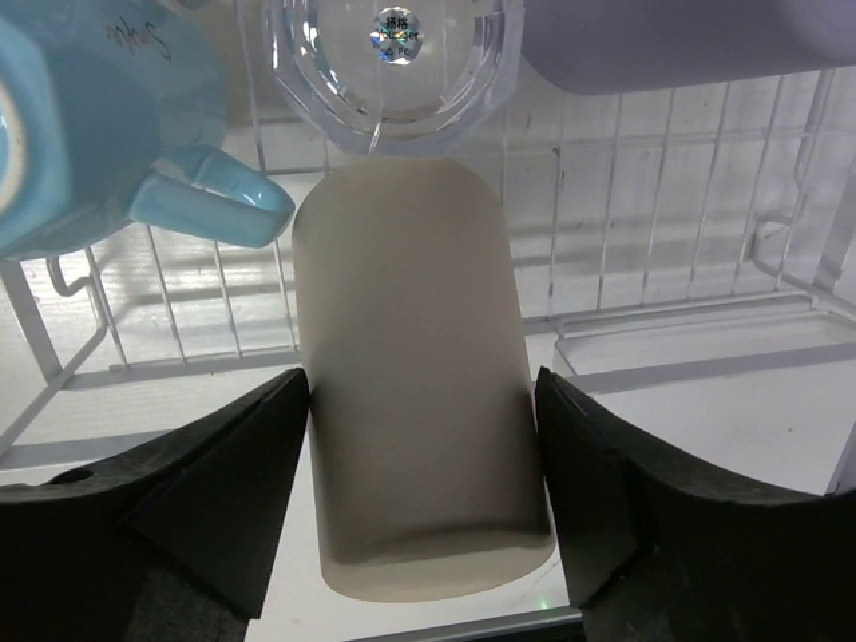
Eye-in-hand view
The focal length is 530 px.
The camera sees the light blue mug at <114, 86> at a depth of 4.7 in.
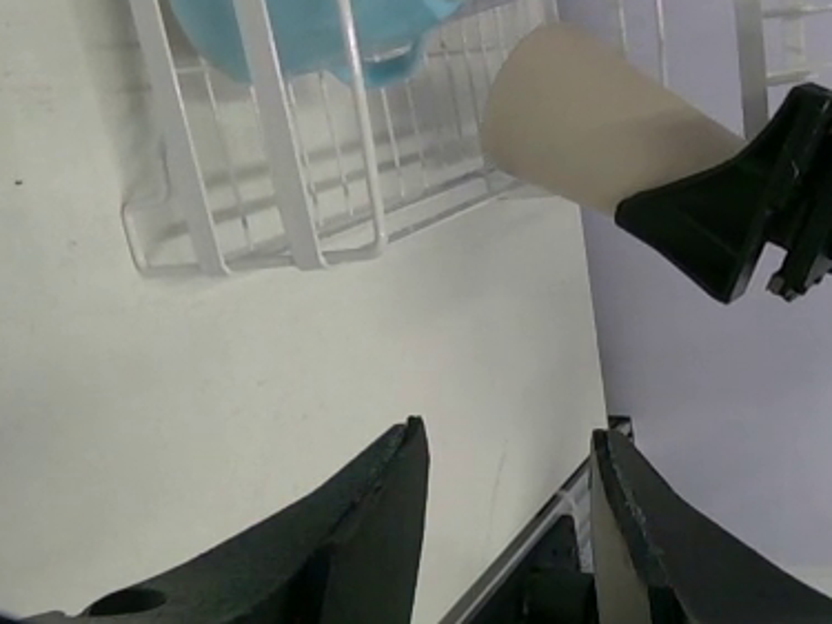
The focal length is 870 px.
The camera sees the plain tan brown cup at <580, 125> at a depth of 17.1 in.
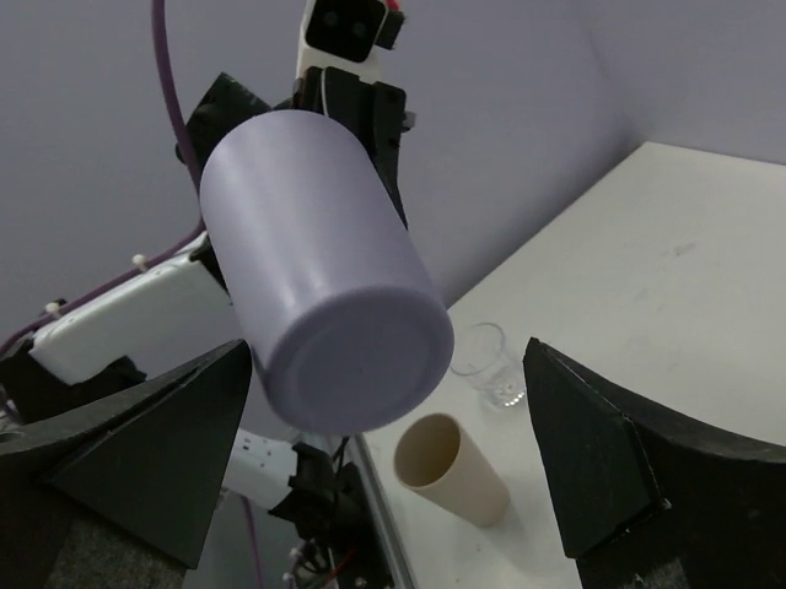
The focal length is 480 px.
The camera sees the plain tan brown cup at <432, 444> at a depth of 21.8 in.
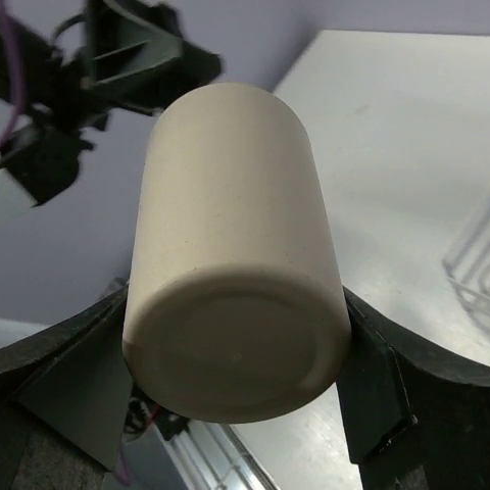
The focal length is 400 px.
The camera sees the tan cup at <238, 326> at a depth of 4.0 in.
